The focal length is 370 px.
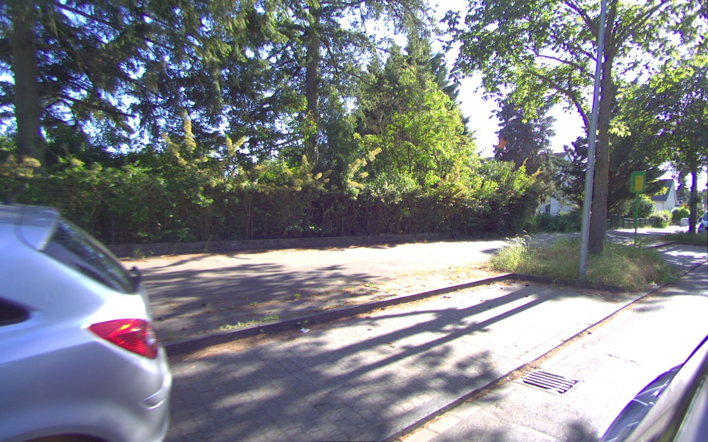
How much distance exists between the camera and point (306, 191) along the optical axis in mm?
10501

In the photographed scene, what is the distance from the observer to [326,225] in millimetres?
11107

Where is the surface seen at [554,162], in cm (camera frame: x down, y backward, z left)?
(-514, -3570, -2003)

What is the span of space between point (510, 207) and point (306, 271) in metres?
13.5

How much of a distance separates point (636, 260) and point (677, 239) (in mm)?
15717

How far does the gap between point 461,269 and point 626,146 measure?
22776 mm

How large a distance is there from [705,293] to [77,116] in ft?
54.1

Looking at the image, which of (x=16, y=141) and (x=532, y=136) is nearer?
(x=16, y=141)

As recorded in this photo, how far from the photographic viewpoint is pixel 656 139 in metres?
20.1

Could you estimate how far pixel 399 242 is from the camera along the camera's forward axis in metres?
12.0

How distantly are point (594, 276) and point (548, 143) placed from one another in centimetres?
3112

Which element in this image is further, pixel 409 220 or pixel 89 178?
pixel 409 220

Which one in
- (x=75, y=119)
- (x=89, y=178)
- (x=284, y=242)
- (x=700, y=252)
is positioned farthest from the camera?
(x=700, y=252)

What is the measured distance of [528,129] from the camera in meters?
34.8

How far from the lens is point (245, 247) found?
9.08m

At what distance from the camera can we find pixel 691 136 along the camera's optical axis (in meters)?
18.8

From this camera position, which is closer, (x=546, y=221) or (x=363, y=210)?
(x=363, y=210)

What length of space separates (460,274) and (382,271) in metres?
1.51

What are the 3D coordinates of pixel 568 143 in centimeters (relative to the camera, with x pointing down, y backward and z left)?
(-597, -3104, -1855)

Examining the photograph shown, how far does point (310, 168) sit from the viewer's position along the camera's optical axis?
10190 millimetres

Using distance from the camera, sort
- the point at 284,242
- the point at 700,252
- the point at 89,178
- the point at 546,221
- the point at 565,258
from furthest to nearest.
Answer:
the point at 546,221 > the point at 700,252 > the point at 284,242 > the point at 565,258 > the point at 89,178

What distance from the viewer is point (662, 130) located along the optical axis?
24185 mm

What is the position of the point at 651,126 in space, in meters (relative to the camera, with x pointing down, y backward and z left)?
(-5.52, -23.18, -19.11)
